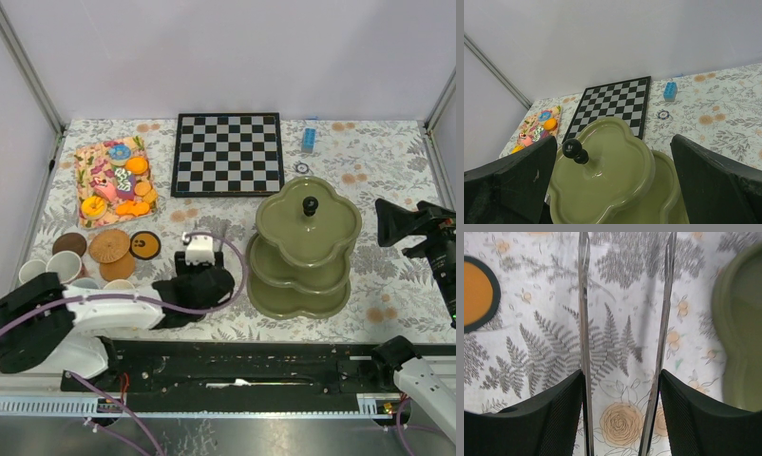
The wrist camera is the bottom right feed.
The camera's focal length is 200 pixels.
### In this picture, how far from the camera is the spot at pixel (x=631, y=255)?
0.221 meters

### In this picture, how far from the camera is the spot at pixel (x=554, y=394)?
0.095 meters

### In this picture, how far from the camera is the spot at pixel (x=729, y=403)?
0.178 meters

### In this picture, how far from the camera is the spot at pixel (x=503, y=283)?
0.218 meters

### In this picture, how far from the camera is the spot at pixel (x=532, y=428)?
0.064 meters

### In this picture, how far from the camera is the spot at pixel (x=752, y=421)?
0.042 meters

